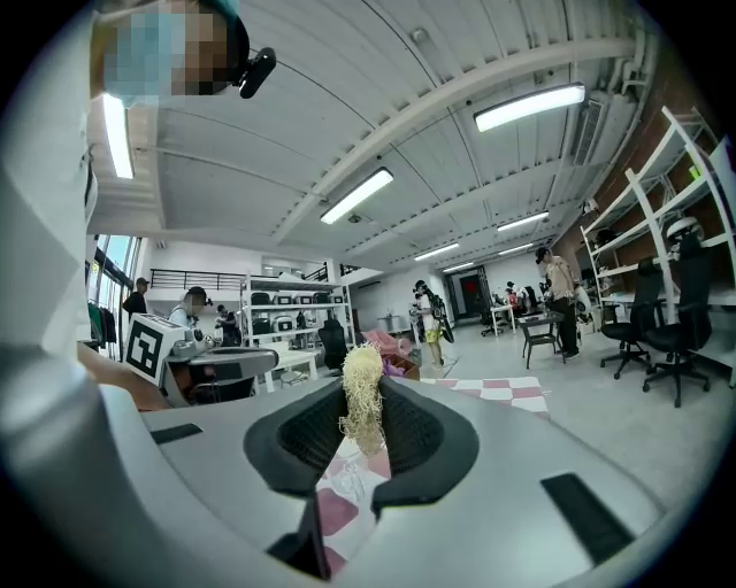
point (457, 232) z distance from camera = 413.5 cm.
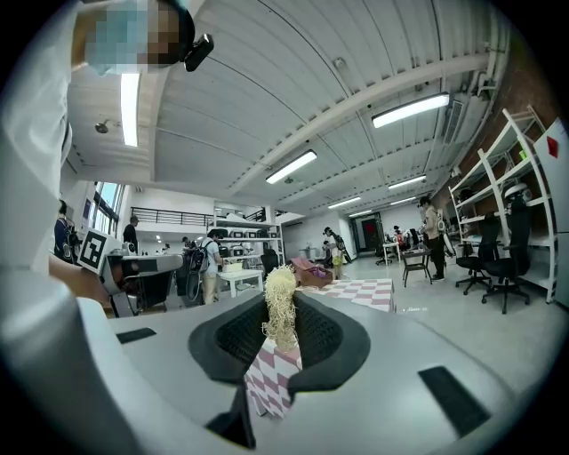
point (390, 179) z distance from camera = 378.2 cm.
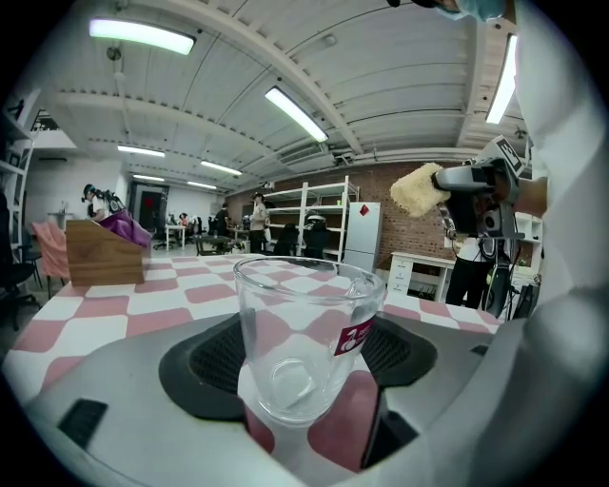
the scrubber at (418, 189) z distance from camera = 14.1 cm.
